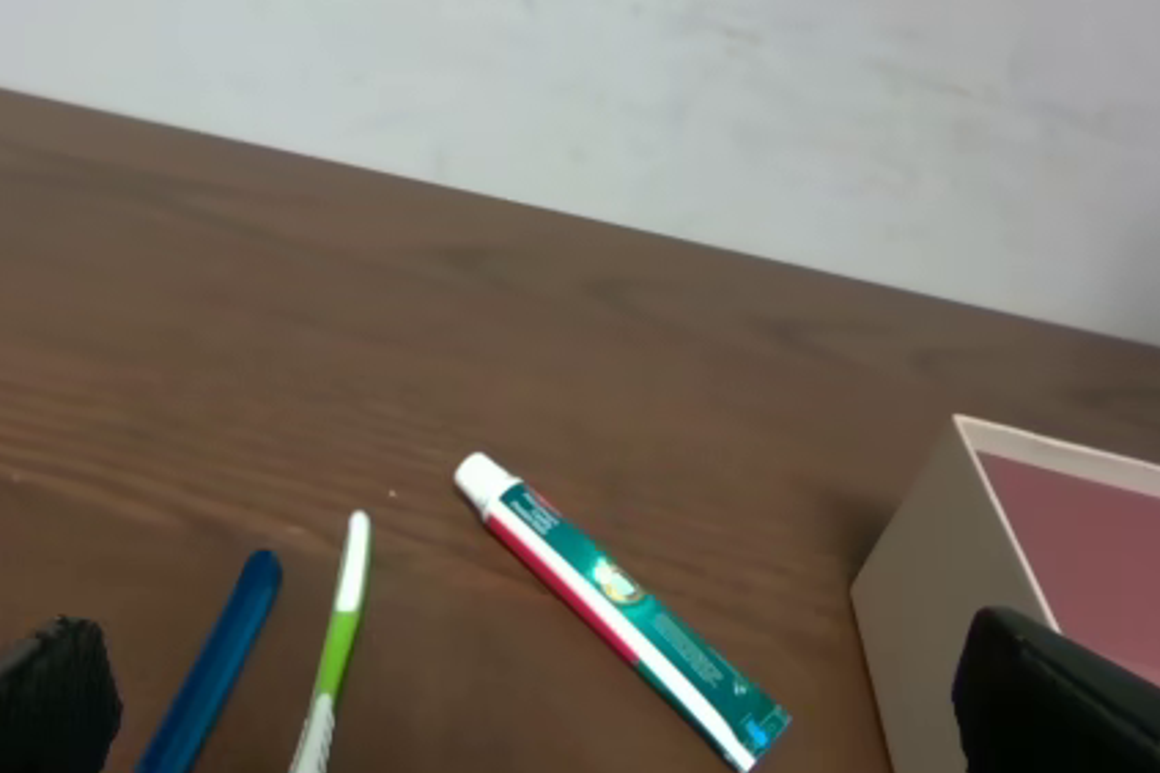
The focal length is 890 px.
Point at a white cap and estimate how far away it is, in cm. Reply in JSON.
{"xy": [486, 481], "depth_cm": 34.0}
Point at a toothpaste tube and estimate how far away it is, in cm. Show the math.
Pixel: (722, 703)
Edges: (469, 456), (766, 745)
Size in the image = √((766 - 469)² + (745 - 456)²) = 414 px
True size ≈ 14.4 cm
Distance = focal length · true size / size in the image = 890 · 14.4 / 414 = 31.0 cm
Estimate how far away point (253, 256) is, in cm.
48.3
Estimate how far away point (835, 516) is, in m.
0.395
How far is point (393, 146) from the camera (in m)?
0.601
